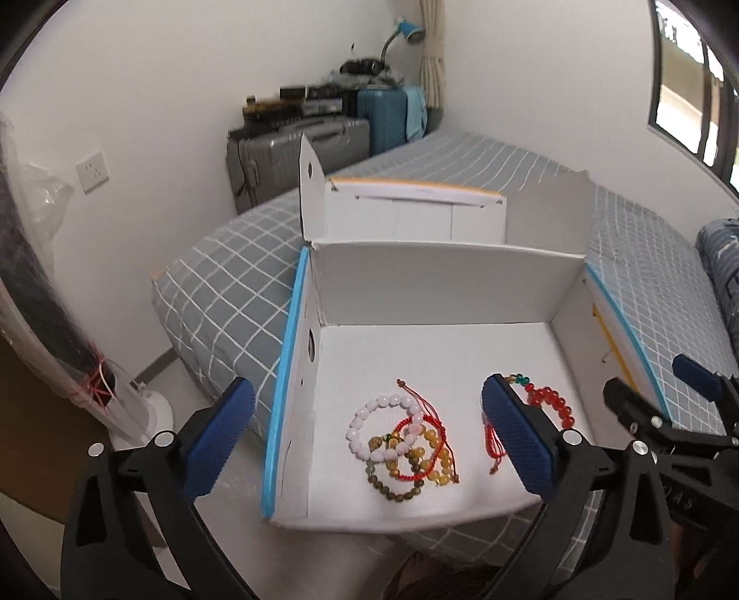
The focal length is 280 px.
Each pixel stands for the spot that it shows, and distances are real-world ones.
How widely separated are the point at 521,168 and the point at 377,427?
1.06 m

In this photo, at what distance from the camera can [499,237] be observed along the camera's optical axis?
1.618 feet

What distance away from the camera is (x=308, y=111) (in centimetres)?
76.3

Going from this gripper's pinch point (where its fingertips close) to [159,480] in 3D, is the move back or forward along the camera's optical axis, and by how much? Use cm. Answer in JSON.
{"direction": "back", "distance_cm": 8.4}

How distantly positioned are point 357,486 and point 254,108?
3.117ft

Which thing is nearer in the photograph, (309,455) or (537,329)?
(309,455)

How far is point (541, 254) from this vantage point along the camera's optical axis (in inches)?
10.74

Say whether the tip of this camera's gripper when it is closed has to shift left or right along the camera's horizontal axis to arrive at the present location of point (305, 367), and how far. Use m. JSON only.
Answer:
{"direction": "left", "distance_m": 0.054}

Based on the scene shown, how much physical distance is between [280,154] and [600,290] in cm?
74.5

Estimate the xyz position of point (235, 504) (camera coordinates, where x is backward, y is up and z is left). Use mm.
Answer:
(-612, -590, 387)

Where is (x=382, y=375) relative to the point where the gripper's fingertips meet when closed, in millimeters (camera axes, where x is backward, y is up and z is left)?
(-169, -43, -16)

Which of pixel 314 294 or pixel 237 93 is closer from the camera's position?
pixel 314 294

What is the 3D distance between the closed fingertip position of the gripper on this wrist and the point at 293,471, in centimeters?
10.4

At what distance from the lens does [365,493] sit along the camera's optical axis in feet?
0.70

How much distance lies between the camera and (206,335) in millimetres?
342

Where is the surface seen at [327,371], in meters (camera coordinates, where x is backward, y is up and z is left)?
(-0.301, -0.074, 0.044)

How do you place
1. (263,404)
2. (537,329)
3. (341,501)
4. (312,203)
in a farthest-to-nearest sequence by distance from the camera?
1. (537,329)
2. (312,203)
3. (263,404)
4. (341,501)

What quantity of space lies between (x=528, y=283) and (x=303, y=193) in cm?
27.3

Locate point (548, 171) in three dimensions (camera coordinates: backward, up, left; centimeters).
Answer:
(-87.1, 52.1, -71.5)

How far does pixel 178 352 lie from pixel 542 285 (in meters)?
0.54

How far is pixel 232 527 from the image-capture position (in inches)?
21.98

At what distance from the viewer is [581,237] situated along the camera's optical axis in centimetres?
28.3

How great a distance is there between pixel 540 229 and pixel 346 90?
33.90 inches

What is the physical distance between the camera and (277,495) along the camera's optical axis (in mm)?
125

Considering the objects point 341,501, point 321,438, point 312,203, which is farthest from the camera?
point 312,203

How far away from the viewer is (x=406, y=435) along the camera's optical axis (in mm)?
245

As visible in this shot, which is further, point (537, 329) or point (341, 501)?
point (537, 329)
